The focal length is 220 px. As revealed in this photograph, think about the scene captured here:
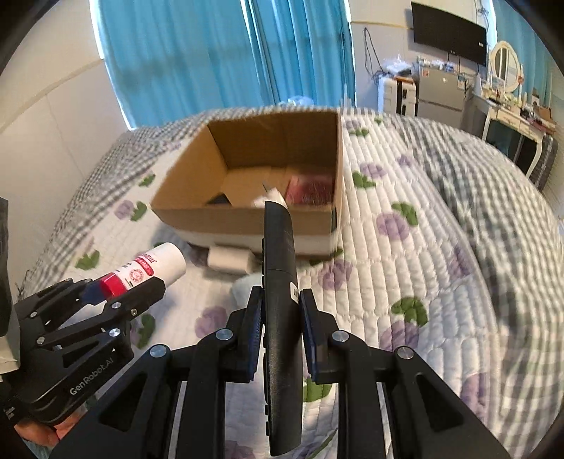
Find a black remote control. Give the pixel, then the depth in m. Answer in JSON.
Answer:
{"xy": [280, 282], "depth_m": 0.110}

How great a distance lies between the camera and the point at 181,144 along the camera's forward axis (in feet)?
1.56

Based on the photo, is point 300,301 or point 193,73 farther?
point 193,73

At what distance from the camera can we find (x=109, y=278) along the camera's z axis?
0.382 feet

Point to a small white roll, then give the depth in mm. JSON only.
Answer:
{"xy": [229, 260], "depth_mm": 249}

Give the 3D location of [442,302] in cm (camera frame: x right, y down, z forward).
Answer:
(15.3, 6.2, 16.0)

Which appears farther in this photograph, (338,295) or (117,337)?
(338,295)

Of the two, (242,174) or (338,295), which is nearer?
(338,295)

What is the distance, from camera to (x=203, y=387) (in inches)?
1.94

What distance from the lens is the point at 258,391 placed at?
0.18 m

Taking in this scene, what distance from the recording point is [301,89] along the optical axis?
181.8cm

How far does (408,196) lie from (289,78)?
2126mm

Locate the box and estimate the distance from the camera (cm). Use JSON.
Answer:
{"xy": [247, 219], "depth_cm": 20.8}

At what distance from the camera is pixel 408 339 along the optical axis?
164 millimetres

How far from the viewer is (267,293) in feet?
0.35

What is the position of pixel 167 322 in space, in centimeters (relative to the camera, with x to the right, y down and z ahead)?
(-14.3, 10.5, 23.0)

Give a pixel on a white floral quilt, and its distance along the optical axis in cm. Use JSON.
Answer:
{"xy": [405, 247], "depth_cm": 22.4}

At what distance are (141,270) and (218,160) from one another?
269 mm

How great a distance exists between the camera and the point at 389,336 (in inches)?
7.11

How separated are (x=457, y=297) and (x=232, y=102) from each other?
1839 millimetres

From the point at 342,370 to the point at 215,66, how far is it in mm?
1780
